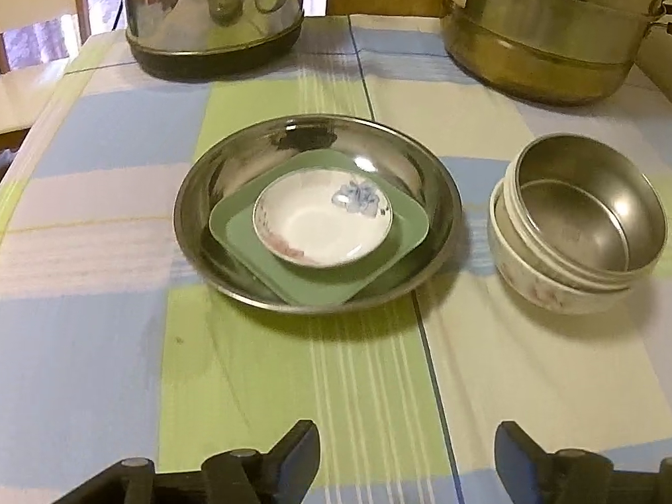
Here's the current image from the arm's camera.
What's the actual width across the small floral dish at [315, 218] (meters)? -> Just about 0.103 meters.
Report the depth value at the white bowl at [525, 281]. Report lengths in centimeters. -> It's 31.7 centimeters away.
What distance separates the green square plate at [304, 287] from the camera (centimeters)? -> I'd say 33.7 centimeters.
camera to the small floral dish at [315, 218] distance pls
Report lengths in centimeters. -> Around 37.3 centimeters.
